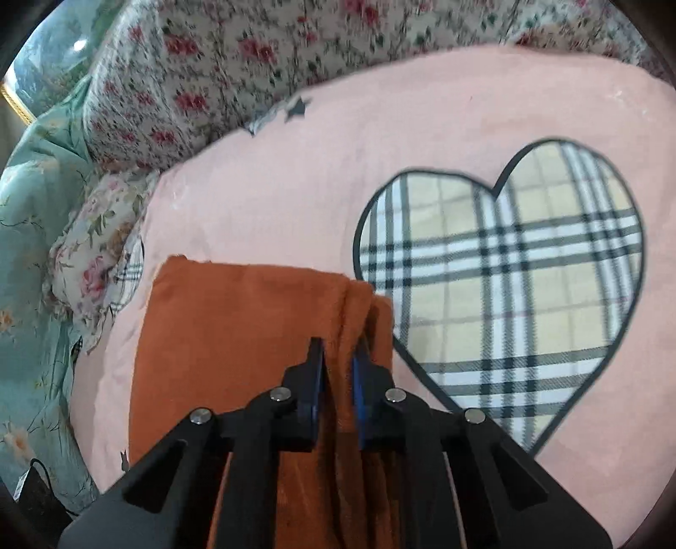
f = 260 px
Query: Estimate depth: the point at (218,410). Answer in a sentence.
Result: From where the picture was taken, the point at (218,410) is about 133 mm away.
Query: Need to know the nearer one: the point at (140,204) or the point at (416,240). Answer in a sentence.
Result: Of the point at (416,240) and the point at (140,204), the one nearer the lens is the point at (416,240).
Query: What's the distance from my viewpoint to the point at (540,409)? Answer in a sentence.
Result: Relative to the camera, the point at (540,409) sits at a depth of 84 mm.
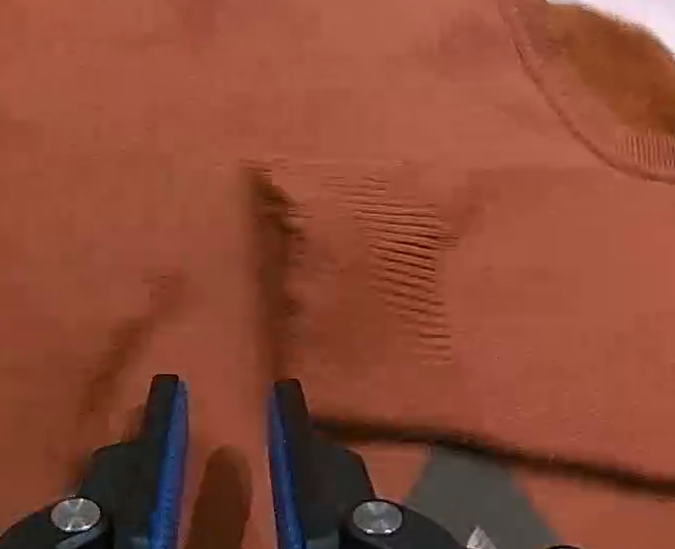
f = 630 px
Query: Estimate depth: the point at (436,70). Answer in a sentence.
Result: From where the picture was taken, the point at (436,70) is about 250 mm away.
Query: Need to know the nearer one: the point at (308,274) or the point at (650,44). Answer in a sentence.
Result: Of the point at (650,44) and the point at (308,274), the one nearer the lens is the point at (308,274).
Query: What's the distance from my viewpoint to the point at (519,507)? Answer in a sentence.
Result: Relative to the camera, the point at (519,507) sits at a depth of 162 mm.
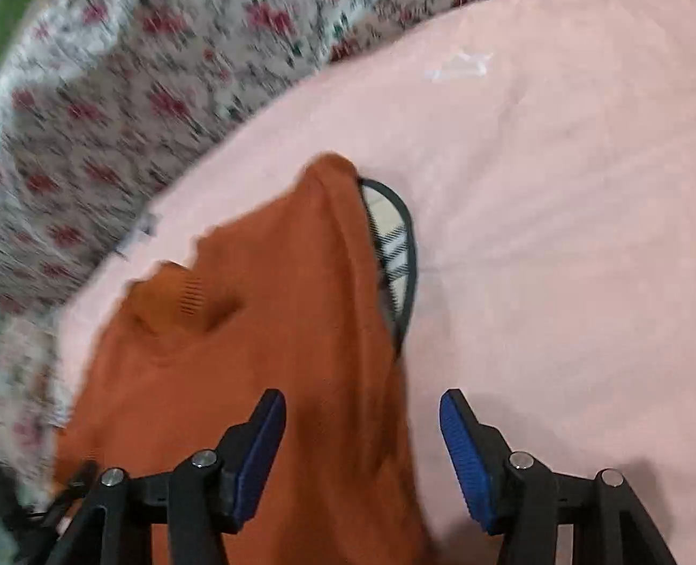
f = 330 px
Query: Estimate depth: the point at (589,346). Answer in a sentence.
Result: From where the picture was taken, the point at (589,346) is about 101 mm away.
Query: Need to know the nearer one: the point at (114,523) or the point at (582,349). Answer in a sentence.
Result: Of the point at (582,349) and the point at (114,523), the one nearer the lens is the point at (114,523).
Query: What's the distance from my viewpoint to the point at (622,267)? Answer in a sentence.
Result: Relative to the camera, the point at (622,267) sits at a depth of 102 mm.
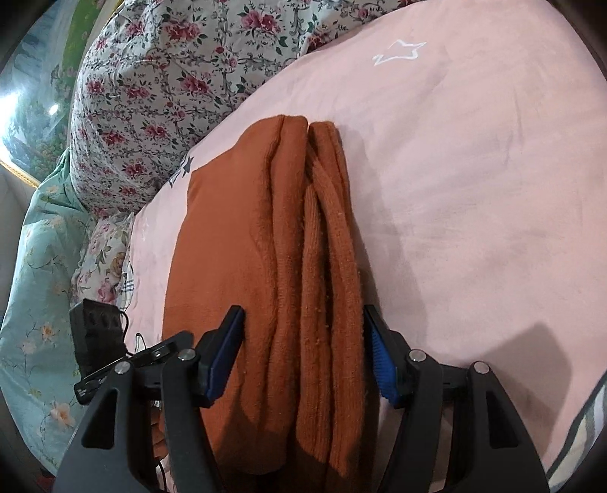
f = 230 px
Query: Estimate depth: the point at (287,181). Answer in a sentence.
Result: From where the picture was taken, the point at (287,181) is about 125 mm away.
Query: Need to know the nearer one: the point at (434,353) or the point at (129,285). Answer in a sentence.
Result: Of the point at (129,285) and the point at (434,353), the one nearer the lens is the point at (434,353).
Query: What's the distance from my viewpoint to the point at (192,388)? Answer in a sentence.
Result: Relative to the camera, the point at (192,388) sits at a depth of 61 mm.
